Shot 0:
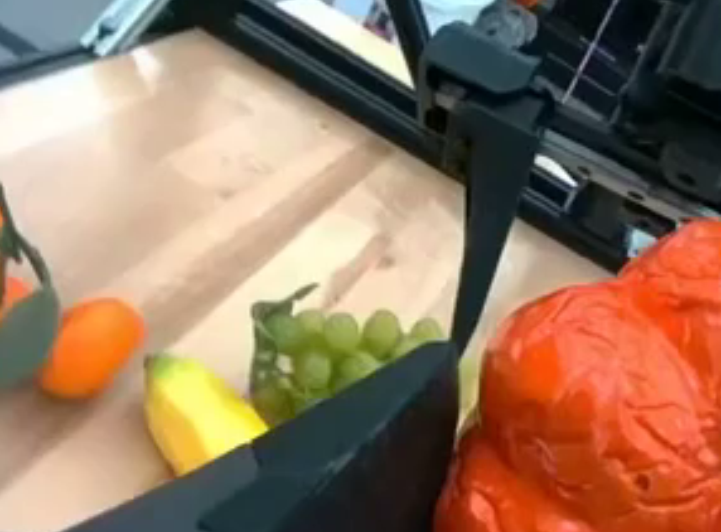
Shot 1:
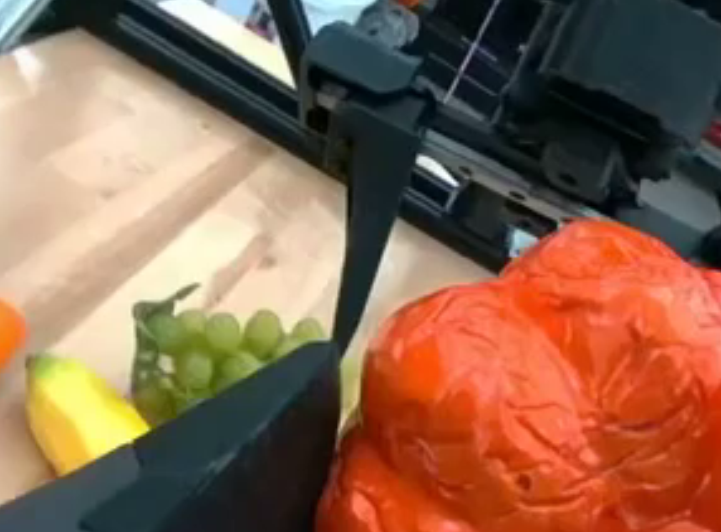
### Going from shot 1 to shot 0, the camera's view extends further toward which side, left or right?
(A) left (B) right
A

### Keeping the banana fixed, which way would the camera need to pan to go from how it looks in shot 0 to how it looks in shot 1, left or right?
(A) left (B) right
B

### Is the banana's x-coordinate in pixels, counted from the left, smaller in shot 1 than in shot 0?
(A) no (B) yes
B

